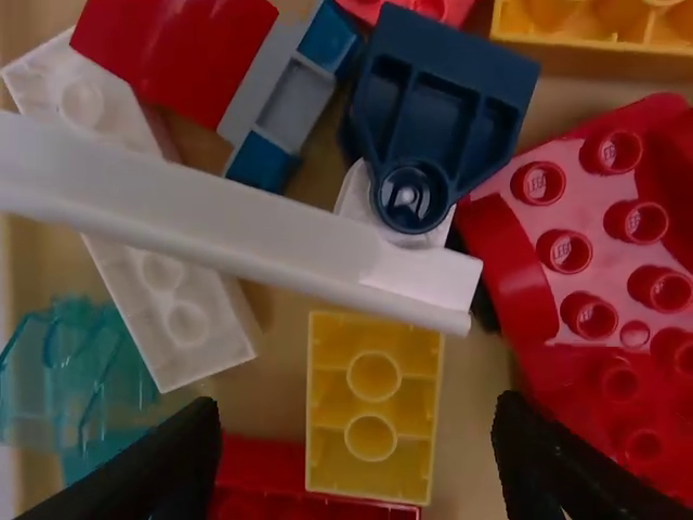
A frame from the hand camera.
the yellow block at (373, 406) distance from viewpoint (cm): 10
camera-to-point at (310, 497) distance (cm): 11
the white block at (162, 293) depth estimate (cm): 11
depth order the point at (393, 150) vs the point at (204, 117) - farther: point at (204, 117)
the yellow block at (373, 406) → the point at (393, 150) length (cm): 6
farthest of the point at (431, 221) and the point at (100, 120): point at (100, 120)
